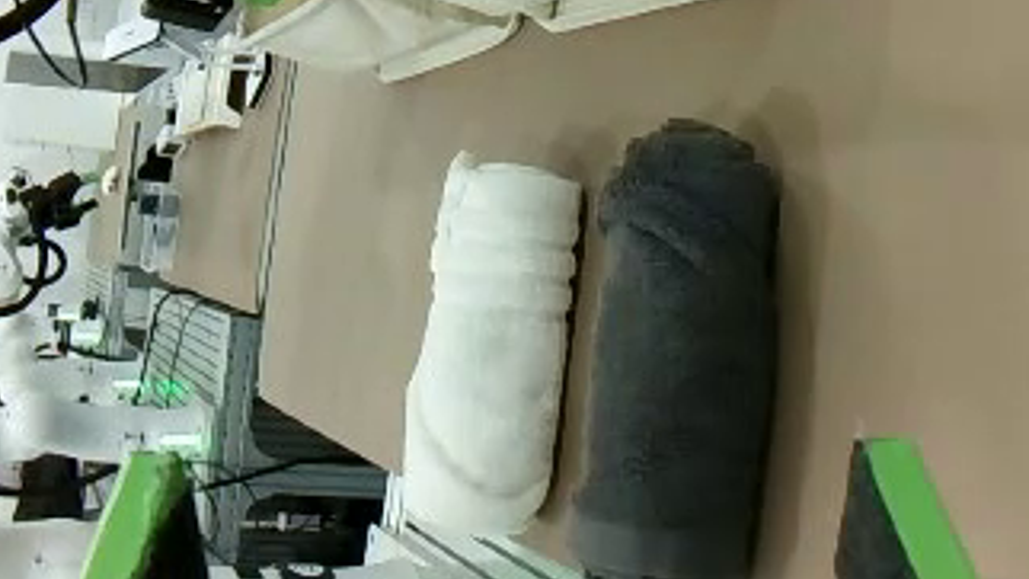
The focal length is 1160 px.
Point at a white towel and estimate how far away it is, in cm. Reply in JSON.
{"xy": [493, 350], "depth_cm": 62.5}
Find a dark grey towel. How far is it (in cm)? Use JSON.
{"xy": [685, 215], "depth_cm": 48.2}
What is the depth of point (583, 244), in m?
0.664
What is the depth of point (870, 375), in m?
0.450
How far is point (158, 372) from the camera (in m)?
2.739
